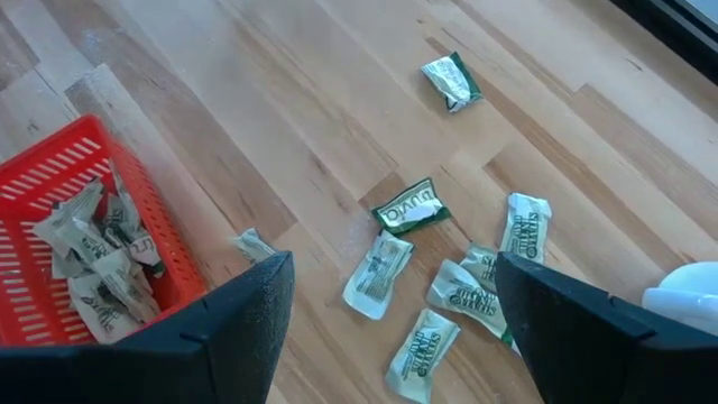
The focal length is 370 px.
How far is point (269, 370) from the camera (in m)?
0.087
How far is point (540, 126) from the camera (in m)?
0.289
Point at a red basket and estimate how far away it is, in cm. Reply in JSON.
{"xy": [46, 174], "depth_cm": 26.5}
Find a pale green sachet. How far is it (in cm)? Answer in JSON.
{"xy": [415, 209], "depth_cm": 27.4}
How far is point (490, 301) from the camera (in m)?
0.257
